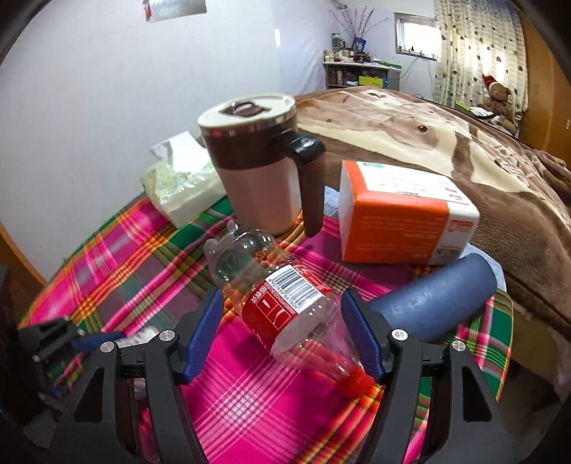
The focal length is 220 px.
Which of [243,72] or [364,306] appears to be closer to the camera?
[364,306]

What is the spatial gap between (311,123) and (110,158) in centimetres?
105.7

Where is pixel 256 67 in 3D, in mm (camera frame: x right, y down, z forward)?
(-175, -1251, 1262)

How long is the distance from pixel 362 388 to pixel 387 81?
2.281 metres

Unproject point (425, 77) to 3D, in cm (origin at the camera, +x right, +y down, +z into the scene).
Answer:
(148.0, -162.3, 141.5)

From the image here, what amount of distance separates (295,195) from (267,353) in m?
0.149

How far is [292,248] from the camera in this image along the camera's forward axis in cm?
22.9

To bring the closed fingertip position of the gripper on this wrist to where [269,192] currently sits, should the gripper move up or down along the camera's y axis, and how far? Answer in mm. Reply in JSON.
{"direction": "up", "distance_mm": 78}

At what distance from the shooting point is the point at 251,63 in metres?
1.216

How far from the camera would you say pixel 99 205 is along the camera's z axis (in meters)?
0.937

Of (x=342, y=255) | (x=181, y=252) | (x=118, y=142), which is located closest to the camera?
(x=342, y=255)

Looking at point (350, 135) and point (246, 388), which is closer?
point (246, 388)

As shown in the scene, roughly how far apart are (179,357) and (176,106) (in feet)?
4.570

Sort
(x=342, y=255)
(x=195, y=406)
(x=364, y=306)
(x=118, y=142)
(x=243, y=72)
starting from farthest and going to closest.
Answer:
(x=243, y=72) → (x=118, y=142) → (x=342, y=255) → (x=195, y=406) → (x=364, y=306)

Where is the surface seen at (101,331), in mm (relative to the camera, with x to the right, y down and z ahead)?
(-202, 107, 171)

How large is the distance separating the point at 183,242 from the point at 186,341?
0.672 ft

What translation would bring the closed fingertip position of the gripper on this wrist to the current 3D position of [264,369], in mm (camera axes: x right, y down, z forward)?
(-13, 66, 19)

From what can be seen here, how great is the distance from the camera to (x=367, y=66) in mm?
1516

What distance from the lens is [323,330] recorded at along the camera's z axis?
0.413 feet

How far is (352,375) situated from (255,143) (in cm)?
18.0

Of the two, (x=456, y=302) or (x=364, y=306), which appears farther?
(x=456, y=302)

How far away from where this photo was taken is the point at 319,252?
0.222 m

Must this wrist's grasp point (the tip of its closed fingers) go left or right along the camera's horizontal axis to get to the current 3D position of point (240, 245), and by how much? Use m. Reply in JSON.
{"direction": "left", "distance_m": 0.030}

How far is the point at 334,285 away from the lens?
7.60 inches

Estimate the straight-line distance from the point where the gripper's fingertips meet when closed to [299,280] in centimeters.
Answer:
1.6

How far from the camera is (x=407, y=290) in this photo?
153 mm

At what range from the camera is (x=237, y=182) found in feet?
0.653
